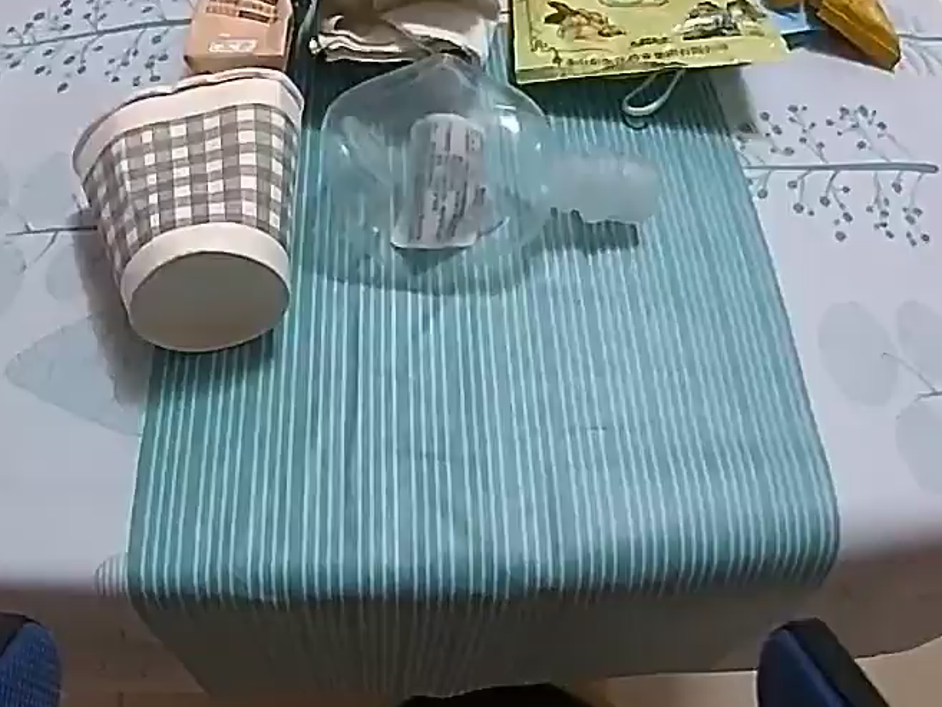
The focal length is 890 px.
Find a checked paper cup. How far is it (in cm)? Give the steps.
Location: (192, 164)
Endpoints: (103, 240), (296, 190)
Apparent size = sqrt((296 - 103)^2 + (240 - 190)^2) = 199 px
Physical size: about 6.9 cm
Distance = focal length * physical size / apparent size = 890 * 6.9 / 199 = 30.9 cm
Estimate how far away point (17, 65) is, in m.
0.394
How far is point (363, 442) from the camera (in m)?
0.295
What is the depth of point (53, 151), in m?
0.363
